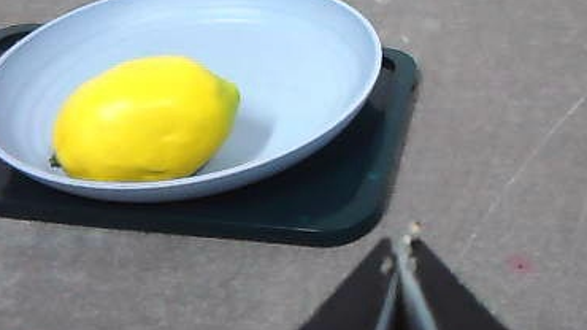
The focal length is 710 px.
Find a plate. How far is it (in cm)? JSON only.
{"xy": [300, 56], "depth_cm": 40.6}
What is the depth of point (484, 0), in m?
0.498
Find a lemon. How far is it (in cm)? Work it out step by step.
Pixel: (149, 119)
Endpoints: (145, 57), (145, 180)
Apparent size = 180 - 57 = 123 px
Real size ~ 5.5 cm
Distance from the camera = focal length * real size / apparent size = 710 * 5.5 / 123 = 31.7 cm
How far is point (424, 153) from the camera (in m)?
0.355
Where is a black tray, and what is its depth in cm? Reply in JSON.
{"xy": [329, 199], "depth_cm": 31.8}
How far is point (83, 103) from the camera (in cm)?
29.8
